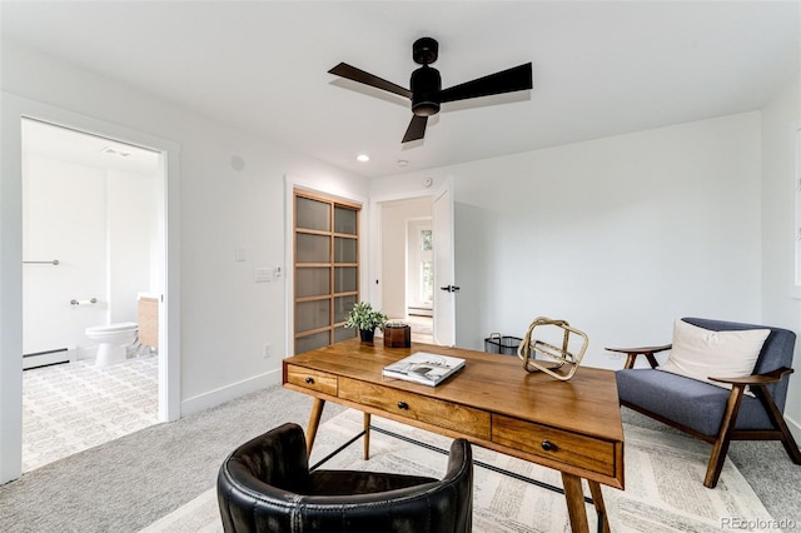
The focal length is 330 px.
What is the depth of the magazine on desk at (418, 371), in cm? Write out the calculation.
Edge pixels: (382, 373), (464, 360)
Real span ≈ 36.6 cm
Span in pixels = √((464 - 382)² + (373 - 360)²) = 83 px
Distance from the camera = focal length × real span / span in pixels = 330 × 36.6 / 83 = 145.5 cm
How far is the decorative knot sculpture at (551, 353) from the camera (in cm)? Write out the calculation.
Edge pixels: (524, 336), (581, 362)
Real span ≈ 28.2 cm
Span in pixels = √((581 - 524)² + (362 - 336)²) = 63 px
Distance from the camera = focal length × real span / span in pixels = 330 × 28.2 / 63 = 147.7 cm
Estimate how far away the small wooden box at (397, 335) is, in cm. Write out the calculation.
Edge pixels: (383, 335), (411, 335)
Real span ≈ 16.4 cm
Span in pixels = 411 - 383 = 28 px
Distance from the camera = focal length × real span / span in pixels = 330 × 16.4 / 28 = 193.3 cm
